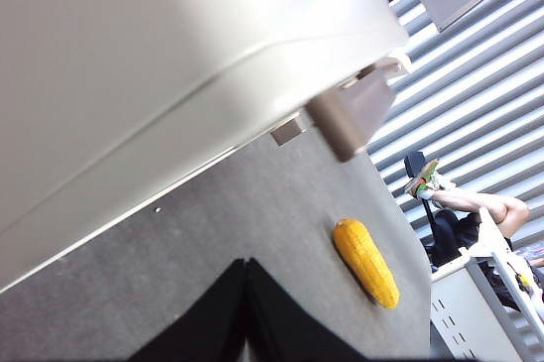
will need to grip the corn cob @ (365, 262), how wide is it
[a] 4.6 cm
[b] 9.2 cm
a
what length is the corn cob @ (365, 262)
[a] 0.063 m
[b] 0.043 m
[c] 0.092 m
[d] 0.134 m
d
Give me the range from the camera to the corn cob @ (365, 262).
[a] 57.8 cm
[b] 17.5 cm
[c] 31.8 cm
a
